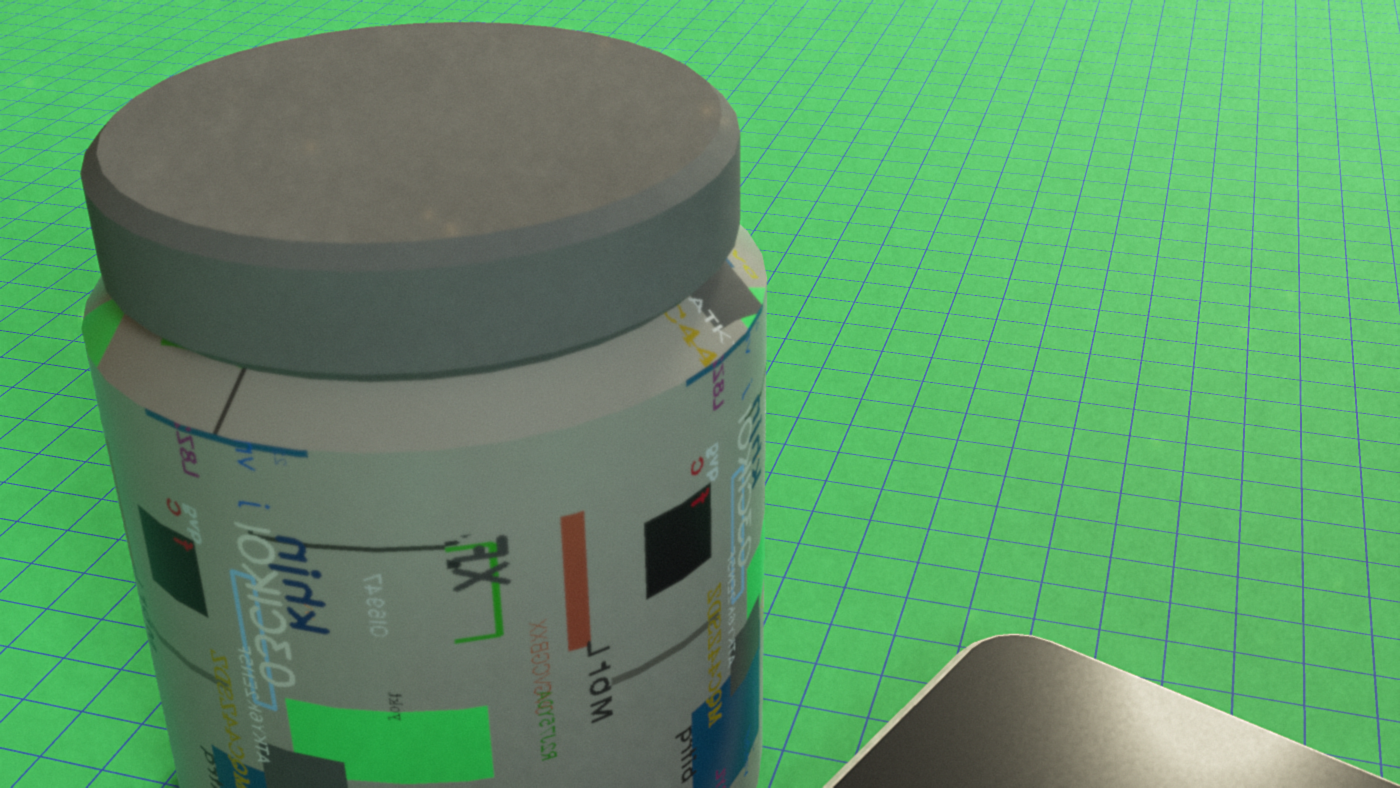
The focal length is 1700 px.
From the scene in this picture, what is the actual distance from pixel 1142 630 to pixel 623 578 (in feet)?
0.377

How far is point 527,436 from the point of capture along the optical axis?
0.551ft

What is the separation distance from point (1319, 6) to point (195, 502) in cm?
46.6

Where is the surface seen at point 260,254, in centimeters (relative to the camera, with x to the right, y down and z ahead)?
(-4.2, -1.3, 16.1)

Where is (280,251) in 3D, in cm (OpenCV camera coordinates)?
(-4.0, -1.3, 16.1)

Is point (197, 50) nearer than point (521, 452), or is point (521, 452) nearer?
point (521, 452)

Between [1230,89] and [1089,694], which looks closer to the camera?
[1089,694]

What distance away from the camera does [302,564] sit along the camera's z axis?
6.84 inches

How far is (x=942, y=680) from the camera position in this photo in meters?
0.243

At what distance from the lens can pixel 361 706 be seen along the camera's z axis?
0.182 meters

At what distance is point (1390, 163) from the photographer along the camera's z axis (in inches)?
16.94

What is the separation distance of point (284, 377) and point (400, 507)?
17 millimetres

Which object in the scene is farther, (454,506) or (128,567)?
(128,567)

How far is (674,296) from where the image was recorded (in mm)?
177

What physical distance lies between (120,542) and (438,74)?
0.418 ft

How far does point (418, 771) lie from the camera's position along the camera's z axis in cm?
18.6

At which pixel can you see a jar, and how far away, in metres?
(438,411), 0.167 metres

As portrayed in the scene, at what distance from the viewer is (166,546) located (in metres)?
0.183
